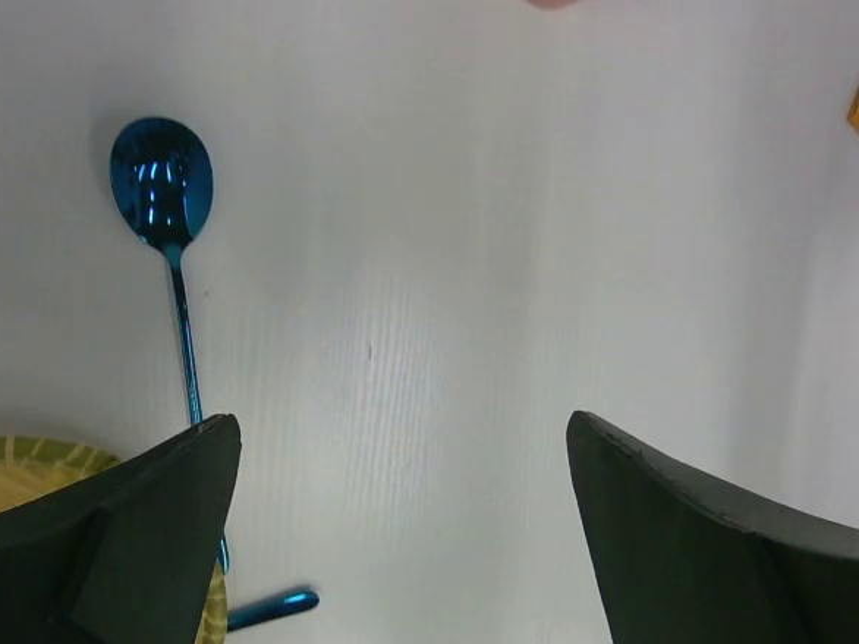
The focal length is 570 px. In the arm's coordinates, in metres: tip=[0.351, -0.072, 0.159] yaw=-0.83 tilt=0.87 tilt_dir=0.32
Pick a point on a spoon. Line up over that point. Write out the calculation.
Spoon: pixel (163, 182)
Where the gripper would land: (278, 366)
Error right in the image ≈ -0.049 m
Error up in the image ≈ 0.081 m
Image right, in the arm's axes = (cos(yaw), sin(yaw)) = (cos(-0.83), sin(-0.83)) = (0.675, -0.738)
Image up, in the arm's axes = (-sin(yaw), cos(yaw)) = (0.738, 0.675)
Move = error right · image right + error up · image up = -0.049 · (0.675, -0.738) + 0.081 · (0.738, 0.675) = (0.027, 0.091) m
New position = tip + move = (0.351, -0.072) + (0.027, 0.091) = (0.378, 0.019) m
Length of the move = √(0.027² + 0.091²) = 0.095 m
Lined up before moving (within 0.02 m)? 0.095 ≥ 0.02, so no
